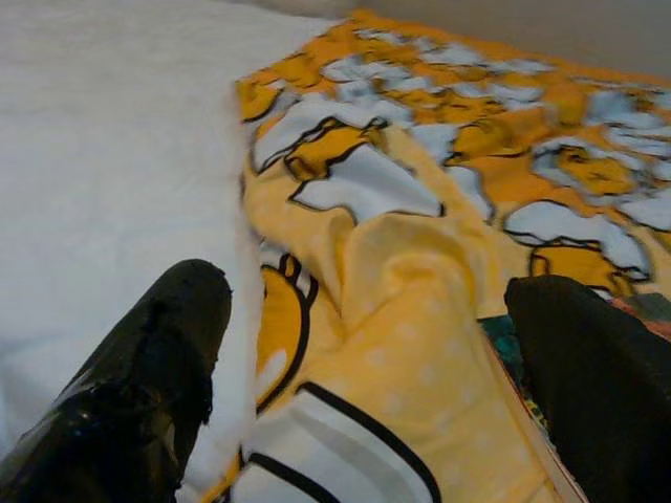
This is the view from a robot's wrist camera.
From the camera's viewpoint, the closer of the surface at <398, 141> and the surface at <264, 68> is the surface at <398, 141>.
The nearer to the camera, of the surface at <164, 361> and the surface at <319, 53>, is the surface at <164, 361>.
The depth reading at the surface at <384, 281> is 11.6 inches.
